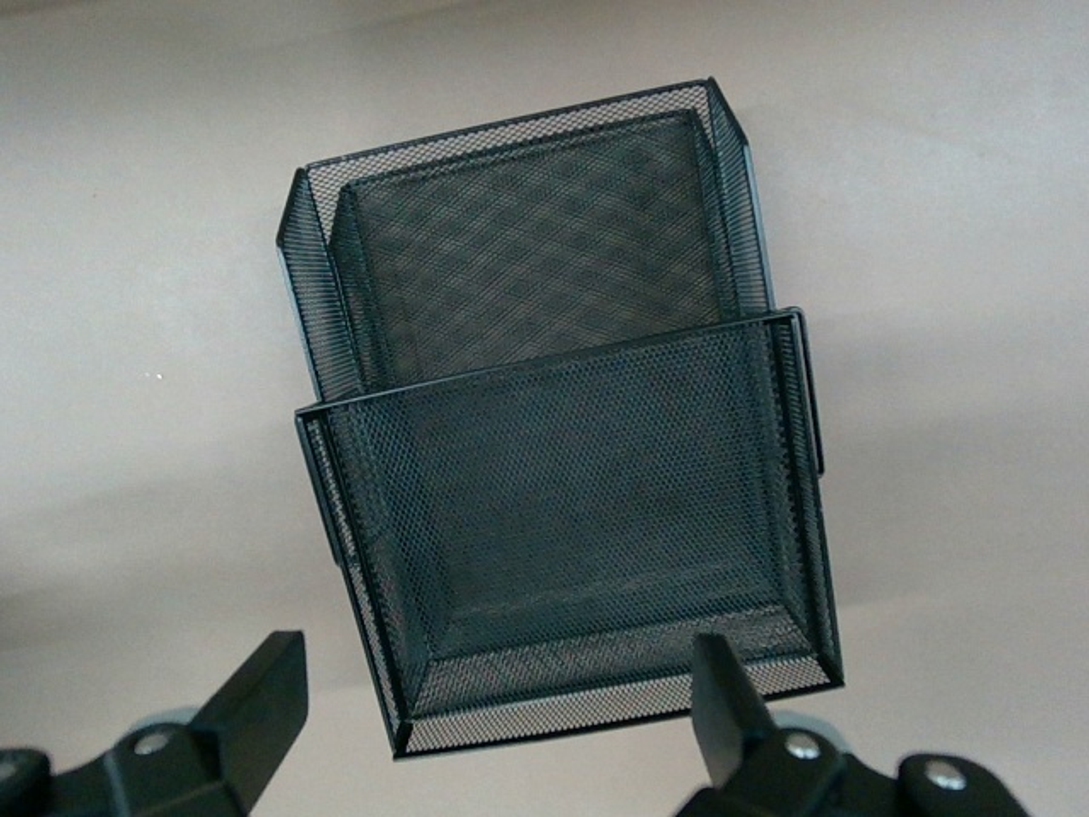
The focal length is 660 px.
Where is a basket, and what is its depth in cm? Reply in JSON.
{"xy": [541, 519], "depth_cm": 48.5}
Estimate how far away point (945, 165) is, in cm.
43.6
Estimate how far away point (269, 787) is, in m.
0.537
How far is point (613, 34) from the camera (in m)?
0.429
